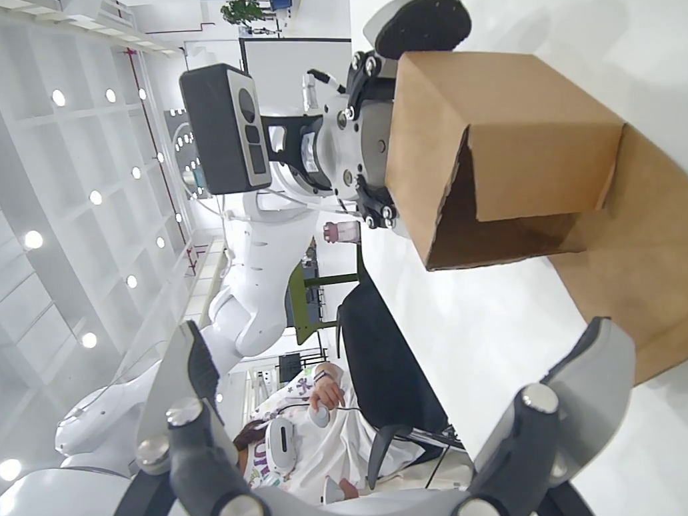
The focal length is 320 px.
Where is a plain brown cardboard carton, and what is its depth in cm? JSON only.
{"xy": [488, 136], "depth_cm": 11.6}
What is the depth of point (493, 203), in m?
0.132
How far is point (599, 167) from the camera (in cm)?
13.4
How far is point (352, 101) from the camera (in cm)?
20.0
